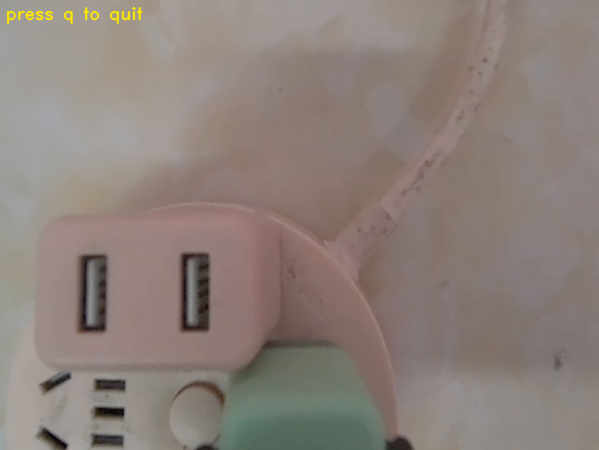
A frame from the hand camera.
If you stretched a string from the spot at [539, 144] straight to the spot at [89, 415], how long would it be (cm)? 14.4 centimetres
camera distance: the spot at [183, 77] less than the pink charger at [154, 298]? No
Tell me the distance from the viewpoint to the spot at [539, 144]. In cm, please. 16.5 centimetres
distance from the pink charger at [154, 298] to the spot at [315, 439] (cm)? 3.4 centimetres
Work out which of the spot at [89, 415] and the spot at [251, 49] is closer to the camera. The spot at [89, 415]
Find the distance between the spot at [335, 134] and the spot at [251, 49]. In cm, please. 3.7 centimetres
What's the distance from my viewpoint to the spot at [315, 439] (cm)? 7.8 centimetres
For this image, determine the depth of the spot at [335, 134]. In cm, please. 16.7 centimetres
